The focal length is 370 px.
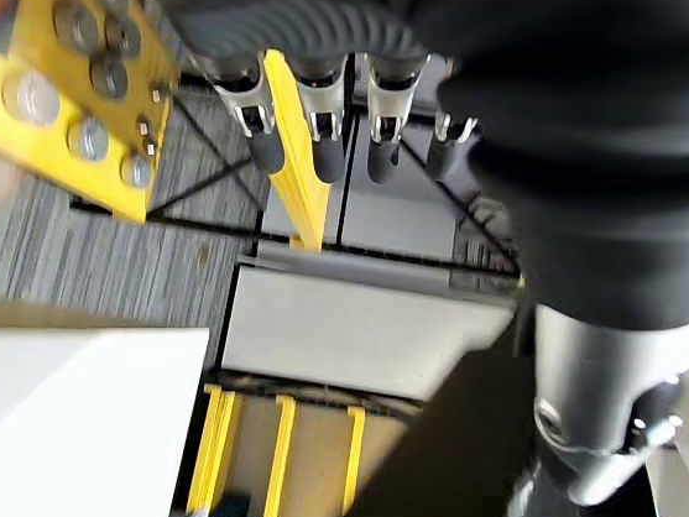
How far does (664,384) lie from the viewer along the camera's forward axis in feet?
0.203

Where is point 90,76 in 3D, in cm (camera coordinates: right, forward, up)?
(-44.8, 71.3, 32.4)

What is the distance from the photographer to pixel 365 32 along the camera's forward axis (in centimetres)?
7.4

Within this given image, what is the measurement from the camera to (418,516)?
0.332ft

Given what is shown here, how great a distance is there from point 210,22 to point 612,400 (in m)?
0.107

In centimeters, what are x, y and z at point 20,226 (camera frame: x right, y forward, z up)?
(-78.4, 97.9, 7.6)

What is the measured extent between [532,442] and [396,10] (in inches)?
4.28

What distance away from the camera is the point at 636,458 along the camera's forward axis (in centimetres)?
7.2

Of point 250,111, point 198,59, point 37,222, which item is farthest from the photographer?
point 37,222

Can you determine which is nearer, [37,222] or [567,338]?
[567,338]

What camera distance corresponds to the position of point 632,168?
48mm

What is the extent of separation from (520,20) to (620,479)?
96 millimetres

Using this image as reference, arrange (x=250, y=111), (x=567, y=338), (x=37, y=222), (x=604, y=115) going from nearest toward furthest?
(x=604, y=115) < (x=567, y=338) < (x=250, y=111) < (x=37, y=222)

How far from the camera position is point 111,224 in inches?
51.06

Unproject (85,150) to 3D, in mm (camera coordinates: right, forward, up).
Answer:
(-442, 689, 186)

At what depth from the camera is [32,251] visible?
40.21 inches

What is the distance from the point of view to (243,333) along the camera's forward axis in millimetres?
2191

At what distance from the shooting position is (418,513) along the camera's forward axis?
4.00 inches

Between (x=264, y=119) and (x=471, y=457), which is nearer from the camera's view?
(x=471, y=457)

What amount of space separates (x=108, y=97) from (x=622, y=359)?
0.910 metres

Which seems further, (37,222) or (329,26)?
(37,222)

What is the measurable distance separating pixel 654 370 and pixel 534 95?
51mm

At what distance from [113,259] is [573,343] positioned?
1503 mm
